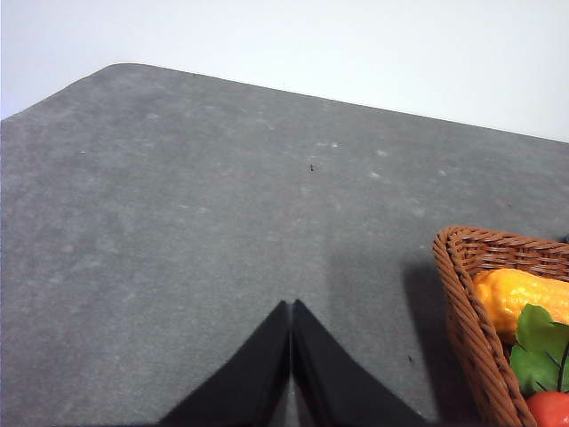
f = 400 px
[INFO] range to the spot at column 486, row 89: 712 mm
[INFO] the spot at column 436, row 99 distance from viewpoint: 726 mm
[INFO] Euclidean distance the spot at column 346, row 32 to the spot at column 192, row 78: 272 mm
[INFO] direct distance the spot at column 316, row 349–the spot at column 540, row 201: 523 mm
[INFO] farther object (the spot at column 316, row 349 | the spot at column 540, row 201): the spot at column 540, row 201
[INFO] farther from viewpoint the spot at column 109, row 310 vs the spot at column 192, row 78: the spot at column 192, row 78
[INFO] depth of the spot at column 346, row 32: 672 mm
